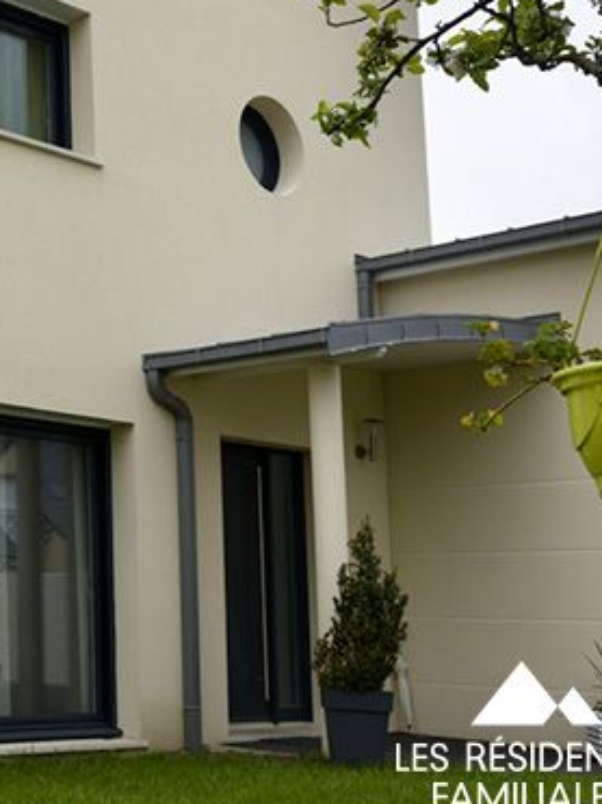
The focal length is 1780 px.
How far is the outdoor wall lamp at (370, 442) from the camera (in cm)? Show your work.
Endpoints: (373, 417), (365, 462)
Real size ≈ 33.3 cm
Apparent size = √((373 − 365)² + (462 − 417)²) = 46 px
Depth = focal length × real size ÷ apparent size = 1780 × 33.3 ÷ 46 = 1288.6 cm
